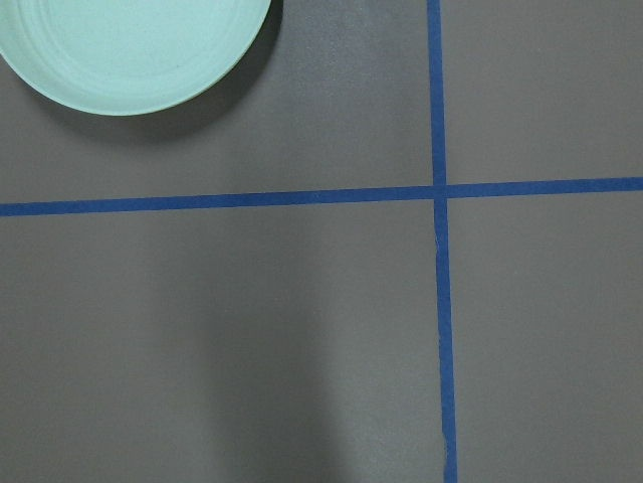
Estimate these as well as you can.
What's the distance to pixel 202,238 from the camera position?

Close to 14.1 inches.

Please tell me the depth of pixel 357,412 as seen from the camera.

Close to 13.9 inches.

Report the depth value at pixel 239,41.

Roughly 13.3 inches from the viewpoint.

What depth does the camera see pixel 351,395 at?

13.9 inches or so.

